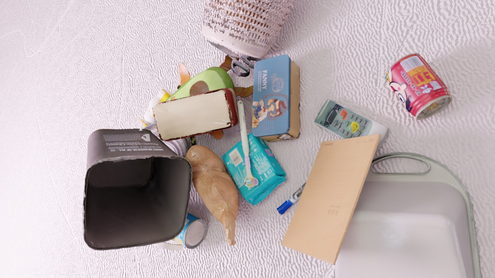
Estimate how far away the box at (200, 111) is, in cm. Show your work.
Edge pixels: (156, 123), (236, 105)
Real size across the view ≈ 17.4 cm
Size in the image = √((236 - 156)² + (123 - 105)²) = 82 px
Focal length ≈ 350 px
Distance = focal length · real size / size in the image = 350 · 17.4 / 82 = 74.3 cm
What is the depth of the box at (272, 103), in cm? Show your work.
Edge pixels: (277, 56), (276, 141)
Real size across the view ≈ 17.7 cm
Size in the image = √((277 - 276)² + (141 - 56)²) = 85 px
Distance = focal length · real size / size in the image = 350 · 17.7 / 85 = 72.9 cm
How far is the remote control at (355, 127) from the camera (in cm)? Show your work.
Edge pixels: (319, 110), (384, 141)
Real size across the view ≈ 13.3 cm
Size in the image = √((384 - 319)² + (141 - 110)²) = 72 px
Distance = focal length · real size / size in the image = 350 · 13.3 / 72 = 64.7 cm
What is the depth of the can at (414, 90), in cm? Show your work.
Edge pixels: (398, 60), (439, 111)
Real size across the view ≈ 10.8 cm
Size in the image = √((439 - 398)² + (111 - 60)²) = 65 px
Distance = focal length · real size / size in the image = 350 · 10.8 / 65 = 58.2 cm
